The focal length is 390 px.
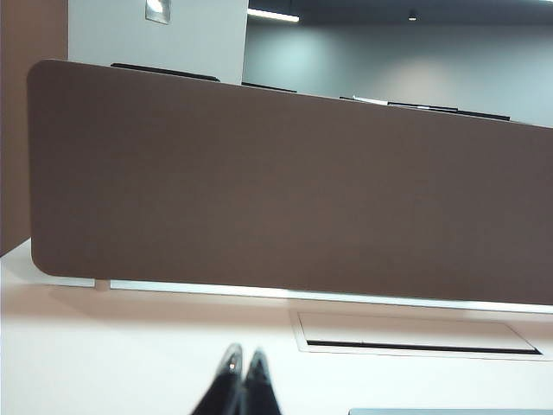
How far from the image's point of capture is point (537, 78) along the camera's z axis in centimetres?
393.2

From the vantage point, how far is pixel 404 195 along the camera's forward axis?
0.635 meters

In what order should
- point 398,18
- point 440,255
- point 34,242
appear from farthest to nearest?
point 398,18, point 440,255, point 34,242

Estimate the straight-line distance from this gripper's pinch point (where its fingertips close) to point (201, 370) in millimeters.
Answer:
423

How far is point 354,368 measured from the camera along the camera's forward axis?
0.515 m

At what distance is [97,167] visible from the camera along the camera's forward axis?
570 millimetres

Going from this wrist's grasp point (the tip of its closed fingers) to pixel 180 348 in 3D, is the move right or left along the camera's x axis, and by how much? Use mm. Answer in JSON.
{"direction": "left", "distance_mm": 126}

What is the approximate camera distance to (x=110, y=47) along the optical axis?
1679mm

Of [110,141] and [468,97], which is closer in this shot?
[110,141]

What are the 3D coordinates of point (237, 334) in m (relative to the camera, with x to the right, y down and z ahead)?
(-0.067, 0.179, 0.561)

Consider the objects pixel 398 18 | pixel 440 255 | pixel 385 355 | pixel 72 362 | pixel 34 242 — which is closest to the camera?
pixel 72 362

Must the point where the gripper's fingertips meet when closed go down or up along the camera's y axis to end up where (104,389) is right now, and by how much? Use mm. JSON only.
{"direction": "down", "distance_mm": 158}

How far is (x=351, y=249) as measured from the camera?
65.7 cm

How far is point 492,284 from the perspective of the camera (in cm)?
71.1

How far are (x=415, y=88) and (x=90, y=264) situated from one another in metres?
4.174

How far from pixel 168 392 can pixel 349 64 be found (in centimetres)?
424.2

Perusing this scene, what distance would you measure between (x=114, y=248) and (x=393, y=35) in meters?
4.196

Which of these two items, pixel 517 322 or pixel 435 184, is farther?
pixel 517 322

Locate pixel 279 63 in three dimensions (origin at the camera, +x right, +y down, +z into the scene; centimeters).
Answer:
(-4.8, -157.4, 426.7)

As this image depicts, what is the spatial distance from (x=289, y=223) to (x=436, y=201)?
0.244 metres

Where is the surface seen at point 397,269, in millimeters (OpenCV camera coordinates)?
(196, 105, 679)

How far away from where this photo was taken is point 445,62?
4.080m

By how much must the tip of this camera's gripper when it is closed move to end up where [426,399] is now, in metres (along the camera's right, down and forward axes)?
(0.180, 0.191, 0.378)

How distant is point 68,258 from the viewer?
2.000 feet

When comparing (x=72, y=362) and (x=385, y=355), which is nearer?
(x=72, y=362)

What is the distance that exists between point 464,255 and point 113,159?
59.1 cm

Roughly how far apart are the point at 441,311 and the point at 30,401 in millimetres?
627
